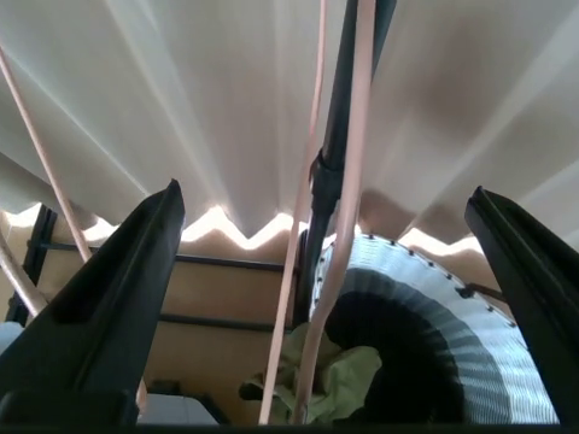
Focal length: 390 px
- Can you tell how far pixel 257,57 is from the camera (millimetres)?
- Roughly 456 millimetres
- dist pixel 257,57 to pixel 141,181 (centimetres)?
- Roughly 44.2 centimetres
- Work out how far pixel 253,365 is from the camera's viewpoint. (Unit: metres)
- Roughly 0.980 metres
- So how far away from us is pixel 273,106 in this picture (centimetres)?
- Roughly 55.8 centimetres
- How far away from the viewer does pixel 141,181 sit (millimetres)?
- Roughly 794 millimetres
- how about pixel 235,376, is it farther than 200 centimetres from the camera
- No
